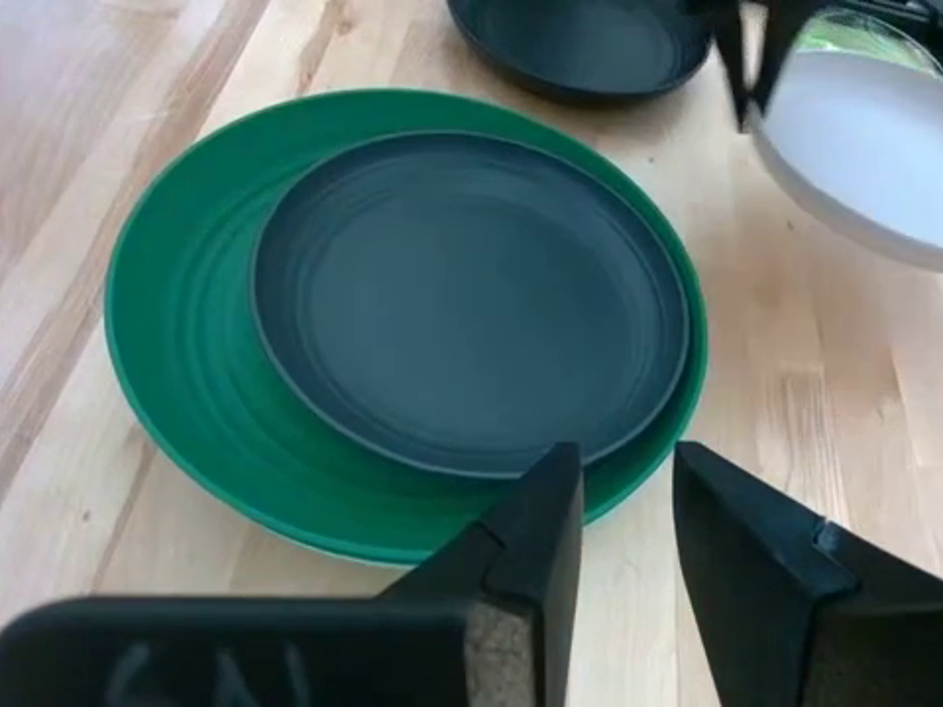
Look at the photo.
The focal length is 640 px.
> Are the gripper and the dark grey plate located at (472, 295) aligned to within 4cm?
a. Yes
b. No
b
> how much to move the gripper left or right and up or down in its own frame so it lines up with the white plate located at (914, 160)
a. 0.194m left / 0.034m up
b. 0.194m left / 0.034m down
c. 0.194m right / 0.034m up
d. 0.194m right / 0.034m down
c
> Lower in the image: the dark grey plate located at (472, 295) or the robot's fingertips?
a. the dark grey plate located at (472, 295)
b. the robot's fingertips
b
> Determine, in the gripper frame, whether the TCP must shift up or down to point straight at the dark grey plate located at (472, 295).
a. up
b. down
b
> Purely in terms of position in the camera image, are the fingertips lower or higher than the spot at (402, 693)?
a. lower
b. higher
b
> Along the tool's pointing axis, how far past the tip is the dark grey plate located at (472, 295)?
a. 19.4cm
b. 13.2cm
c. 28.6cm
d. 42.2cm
a
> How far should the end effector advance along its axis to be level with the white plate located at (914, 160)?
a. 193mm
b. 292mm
b
